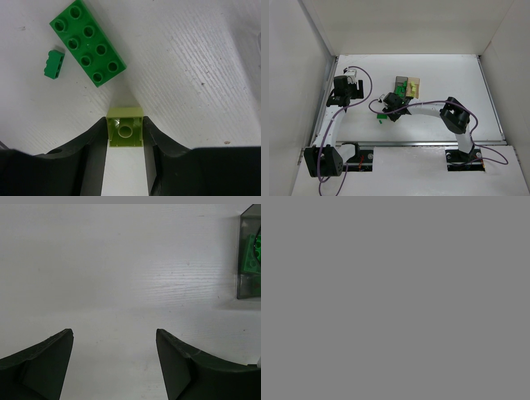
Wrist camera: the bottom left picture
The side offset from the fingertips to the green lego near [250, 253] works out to 9in right.
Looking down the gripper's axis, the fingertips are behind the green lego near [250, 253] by 7in.
